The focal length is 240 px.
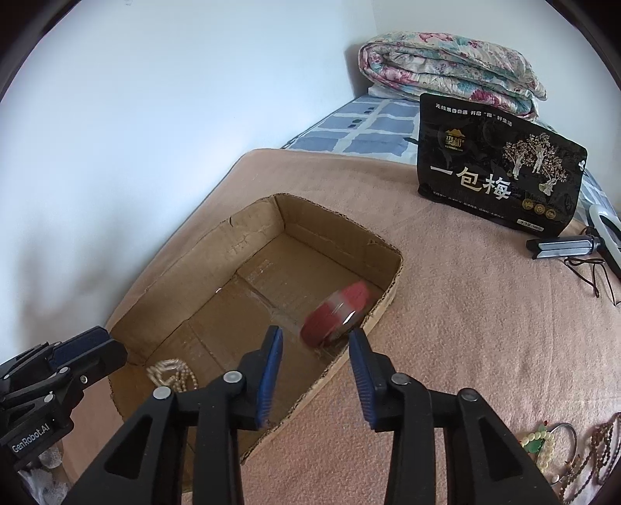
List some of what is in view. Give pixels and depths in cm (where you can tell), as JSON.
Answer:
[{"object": "glossy black pouch", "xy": [501, 175], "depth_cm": 20.7}, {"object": "fuzzy tan blanket", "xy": [446, 295], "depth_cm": 21.3}, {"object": "beaded bracelets", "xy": [543, 443]}, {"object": "red-strapped watch", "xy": [336, 313], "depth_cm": 16.2}]

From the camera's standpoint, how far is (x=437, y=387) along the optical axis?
0.163 metres

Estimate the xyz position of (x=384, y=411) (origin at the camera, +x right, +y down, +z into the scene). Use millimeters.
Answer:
(24, 47, 67)

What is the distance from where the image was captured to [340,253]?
0.242 metres

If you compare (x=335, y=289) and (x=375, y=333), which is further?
(x=335, y=289)

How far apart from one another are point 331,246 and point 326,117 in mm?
609

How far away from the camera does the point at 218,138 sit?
1.259ft

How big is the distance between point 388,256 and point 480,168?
186 mm

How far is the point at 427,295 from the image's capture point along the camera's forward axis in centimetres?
21.7

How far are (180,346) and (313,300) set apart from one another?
152mm

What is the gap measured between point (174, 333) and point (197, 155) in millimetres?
310

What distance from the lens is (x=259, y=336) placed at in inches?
8.49

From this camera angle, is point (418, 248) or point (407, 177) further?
point (407, 177)

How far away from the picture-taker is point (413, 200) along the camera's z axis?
307 mm

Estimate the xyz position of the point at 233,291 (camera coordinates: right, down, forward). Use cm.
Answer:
(-8.7, 2.4, 25.3)

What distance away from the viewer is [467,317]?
0.636 ft

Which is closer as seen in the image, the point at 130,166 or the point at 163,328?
the point at 163,328

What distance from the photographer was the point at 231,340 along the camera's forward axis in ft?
0.711
